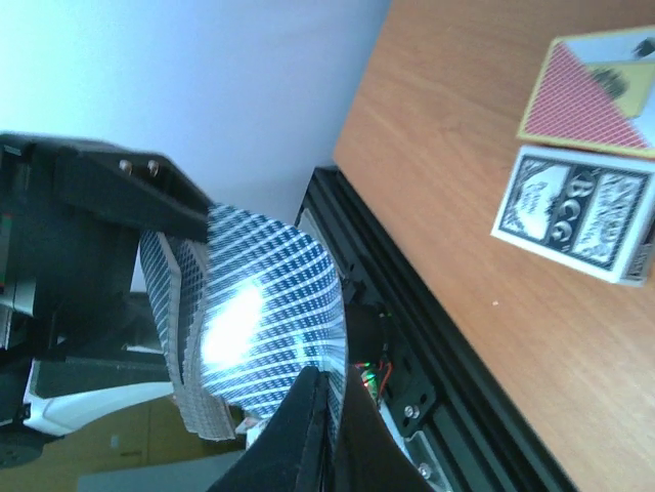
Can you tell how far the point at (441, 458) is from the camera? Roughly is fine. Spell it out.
Thirty-three centimetres.
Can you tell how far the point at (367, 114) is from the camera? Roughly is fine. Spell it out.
Forty-nine centimetres.
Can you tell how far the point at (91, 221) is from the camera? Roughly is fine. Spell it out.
Seventeen centimetres.
